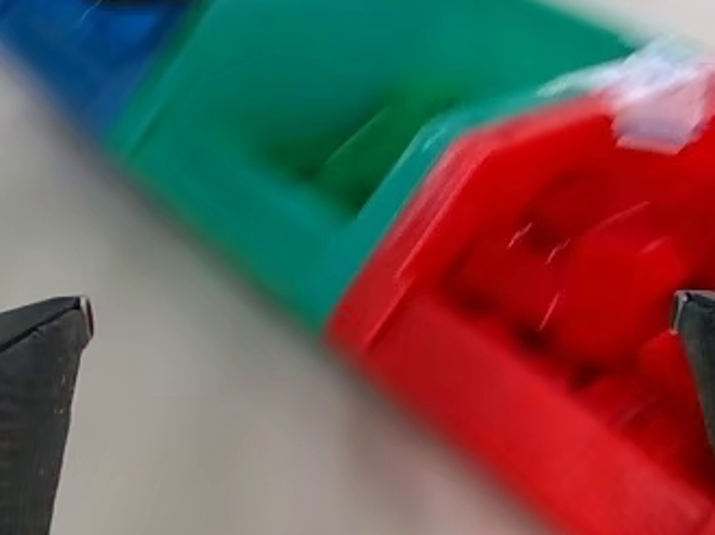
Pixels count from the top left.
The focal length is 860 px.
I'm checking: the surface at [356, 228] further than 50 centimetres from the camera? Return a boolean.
False
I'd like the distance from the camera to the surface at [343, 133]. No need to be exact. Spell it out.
Thirty-six centimetres
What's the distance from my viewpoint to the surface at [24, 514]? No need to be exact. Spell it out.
Eight centimetres
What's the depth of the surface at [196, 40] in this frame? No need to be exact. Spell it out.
Twenty-nine centimetres
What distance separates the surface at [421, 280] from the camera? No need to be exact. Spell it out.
Twenty-four centimetres
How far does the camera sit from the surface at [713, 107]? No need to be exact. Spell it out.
Thirty-one centimetres
